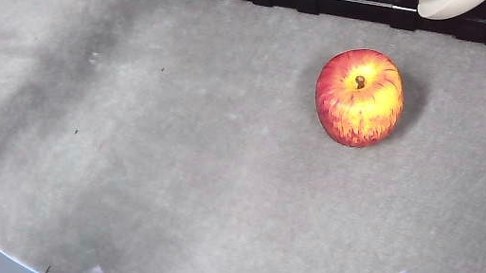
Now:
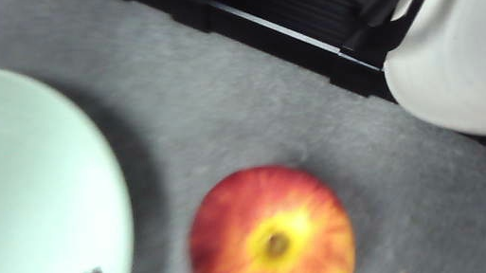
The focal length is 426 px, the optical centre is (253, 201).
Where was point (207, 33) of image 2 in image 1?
[318, 15]
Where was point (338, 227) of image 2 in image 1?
[390, 69]
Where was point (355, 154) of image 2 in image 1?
[408, 61]
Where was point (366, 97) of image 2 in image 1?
[413, 31]
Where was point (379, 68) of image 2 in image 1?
[416, 9]
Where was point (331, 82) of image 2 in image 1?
[391, 27]
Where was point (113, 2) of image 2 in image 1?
[264, 9]
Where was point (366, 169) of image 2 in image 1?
[415, 68]
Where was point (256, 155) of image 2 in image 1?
hidden
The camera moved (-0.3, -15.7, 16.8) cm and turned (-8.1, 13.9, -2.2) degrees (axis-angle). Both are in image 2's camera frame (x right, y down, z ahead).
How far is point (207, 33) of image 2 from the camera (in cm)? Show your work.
Match in image 1: (318, 15)
Lens distortion: small
With the camera's turn undone = (318, 15) rotated by (8.1, -13.9, 2.2) degrees = (224, -59)
Parallax in y = -59 - 33 = -92 px
Pixels from centre = -59 - 201 = -260 px
Depth = (focal length * move down - pixels from centre * move ahead) / parallax = (426 * (-15.7) - (-260) * 16.8) / (-92) = (-6688.2 - (-4368)) / (-92) = -2320.2 / (-92) = 25.2 cm
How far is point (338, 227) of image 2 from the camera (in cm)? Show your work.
Match in image 1: (390, 69)
Lens distortion: small
With the camera's turn undone = (390, 69) rotated by (8.1, -13.9, 2.2) degrees = (292, 11)
Parallax in y = 11 - 227 = -216 px
Pixels from centre = 11 - 201 = -190 px
Depth = (focal length * move down - pixels from centre * move ahead) / parallax = (426 * (-15.7) - (-190) * 16.8) / (-216) = (-6688.2 - (-3192)) / (-216) = -3496.2 / (-216) = 16.2 cm
